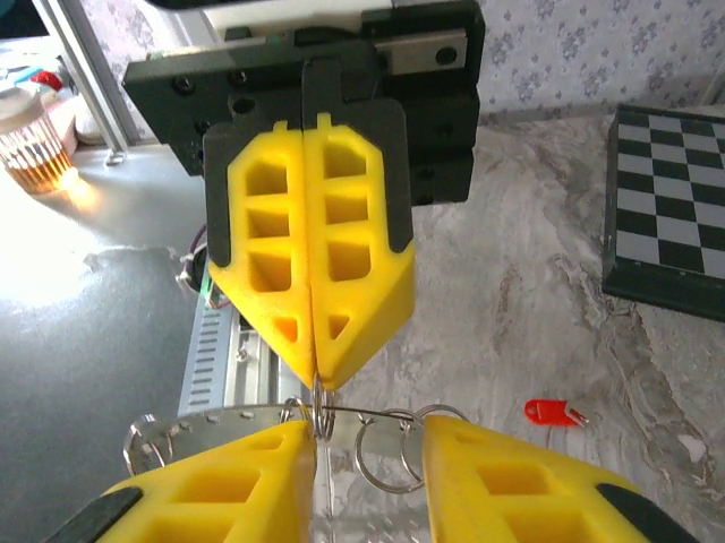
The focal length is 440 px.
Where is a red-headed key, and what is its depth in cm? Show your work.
Position in the image: (552, 412)
Endpoints: (525, 413), (579, 413)
Span in pixels = 579 - 525 = 54 px
True span ≈ 4.5 cm
Distance from the camera = focal length × true span / span in pixels = 440 × 4.5 / 54 = 36.7 cm
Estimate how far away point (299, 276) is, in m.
0.105
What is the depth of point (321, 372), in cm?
10.2
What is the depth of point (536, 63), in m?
0.704
